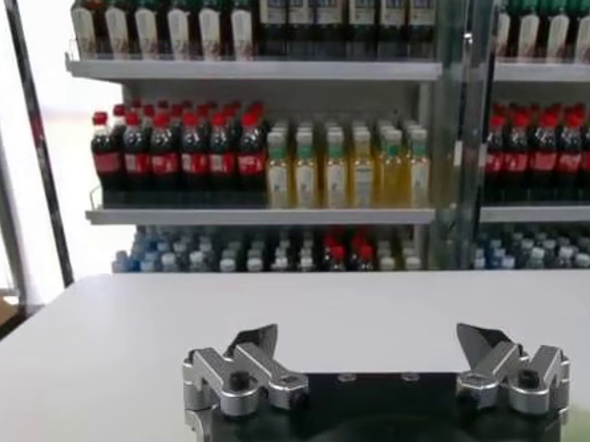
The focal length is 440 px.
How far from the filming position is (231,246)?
1.312 m

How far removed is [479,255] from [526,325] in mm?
776

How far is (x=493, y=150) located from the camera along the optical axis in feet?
3.537

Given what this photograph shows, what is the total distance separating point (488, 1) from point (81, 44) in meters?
0.936

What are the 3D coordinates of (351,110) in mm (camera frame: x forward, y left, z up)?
(1393, -183, 351)

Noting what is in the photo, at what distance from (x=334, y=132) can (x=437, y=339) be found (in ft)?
2.469

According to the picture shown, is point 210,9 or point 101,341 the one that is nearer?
point 101,341

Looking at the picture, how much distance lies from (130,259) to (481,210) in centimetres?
97.4

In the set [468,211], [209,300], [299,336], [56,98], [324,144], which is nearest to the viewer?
[299,336]

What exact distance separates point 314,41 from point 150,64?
391mm

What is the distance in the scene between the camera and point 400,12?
1.034 m

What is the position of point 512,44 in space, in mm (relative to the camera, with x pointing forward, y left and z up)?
(1042, -542, 441)

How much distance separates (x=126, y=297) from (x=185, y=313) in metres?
0.092

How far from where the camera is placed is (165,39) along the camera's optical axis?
1.098m

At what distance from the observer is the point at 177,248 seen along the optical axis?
1.267 meters

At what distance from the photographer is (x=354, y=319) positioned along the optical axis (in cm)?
50.0

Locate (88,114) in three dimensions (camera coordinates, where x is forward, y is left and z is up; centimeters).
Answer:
(172.6, 76.3, 39.5)

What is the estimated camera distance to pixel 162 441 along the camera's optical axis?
0.351 m

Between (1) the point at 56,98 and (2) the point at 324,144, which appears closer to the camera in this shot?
(2) the point at 324,144

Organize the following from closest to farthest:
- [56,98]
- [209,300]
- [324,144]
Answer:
[209,300] < [324,144] < [56,98]

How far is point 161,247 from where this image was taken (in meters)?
1.328

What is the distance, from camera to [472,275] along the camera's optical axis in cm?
59.1
